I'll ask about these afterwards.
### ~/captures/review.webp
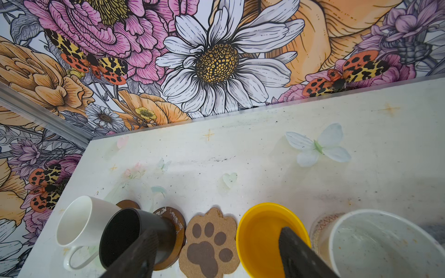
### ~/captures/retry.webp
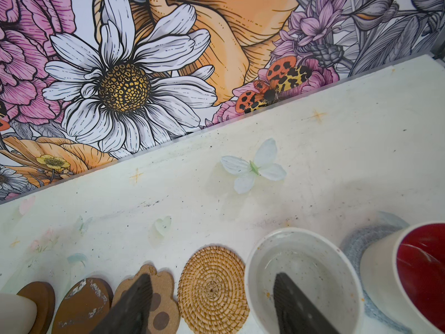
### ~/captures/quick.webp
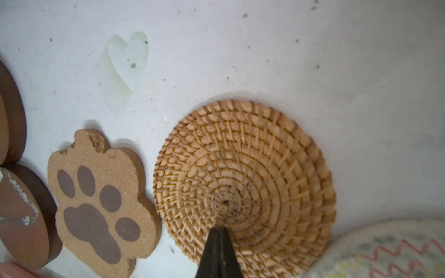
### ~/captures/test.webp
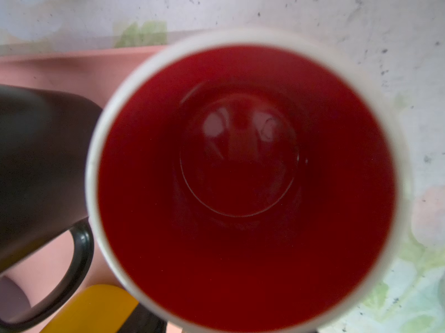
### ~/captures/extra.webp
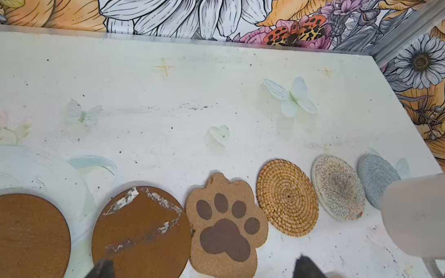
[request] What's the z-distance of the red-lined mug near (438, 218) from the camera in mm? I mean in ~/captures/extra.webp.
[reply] Roughly 290 millimeters.
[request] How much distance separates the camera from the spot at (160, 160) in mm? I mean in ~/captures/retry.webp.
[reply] I'd estimate 402 millimeters.
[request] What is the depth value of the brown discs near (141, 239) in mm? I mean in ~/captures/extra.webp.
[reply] 306 millimeters or so.
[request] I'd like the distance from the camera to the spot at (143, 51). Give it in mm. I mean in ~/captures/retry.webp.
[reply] That's 292 millimeters.
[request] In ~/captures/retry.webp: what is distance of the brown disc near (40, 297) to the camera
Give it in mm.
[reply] Around 307 millimeters.
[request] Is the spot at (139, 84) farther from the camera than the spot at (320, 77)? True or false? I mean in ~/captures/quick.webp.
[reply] True.
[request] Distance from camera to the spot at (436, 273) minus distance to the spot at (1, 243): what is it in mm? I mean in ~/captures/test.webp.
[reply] Around 74 millimeters deeper.
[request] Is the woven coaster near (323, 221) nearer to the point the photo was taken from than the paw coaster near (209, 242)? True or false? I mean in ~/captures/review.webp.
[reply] True.
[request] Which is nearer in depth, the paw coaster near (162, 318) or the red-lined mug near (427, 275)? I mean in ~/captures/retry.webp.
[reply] The red-lined mug, I think.
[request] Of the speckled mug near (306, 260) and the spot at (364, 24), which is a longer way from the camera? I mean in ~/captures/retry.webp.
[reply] Looks like the spot at (364, 24).
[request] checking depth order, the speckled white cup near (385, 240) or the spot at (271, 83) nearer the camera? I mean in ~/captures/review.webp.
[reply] The speckled white cup near (385, 240).
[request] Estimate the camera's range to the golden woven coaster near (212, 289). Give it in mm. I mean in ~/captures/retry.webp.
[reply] Depth: 253 millimeters.
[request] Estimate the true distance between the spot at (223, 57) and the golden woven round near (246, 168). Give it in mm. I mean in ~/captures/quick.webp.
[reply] I'd say 58 millimeters.
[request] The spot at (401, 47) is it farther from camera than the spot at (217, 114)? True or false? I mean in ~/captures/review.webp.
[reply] False.
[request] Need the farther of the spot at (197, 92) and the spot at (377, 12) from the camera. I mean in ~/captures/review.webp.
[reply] The spot at (197, 92), by depth.
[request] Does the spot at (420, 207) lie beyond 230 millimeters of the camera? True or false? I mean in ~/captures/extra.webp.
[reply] True.
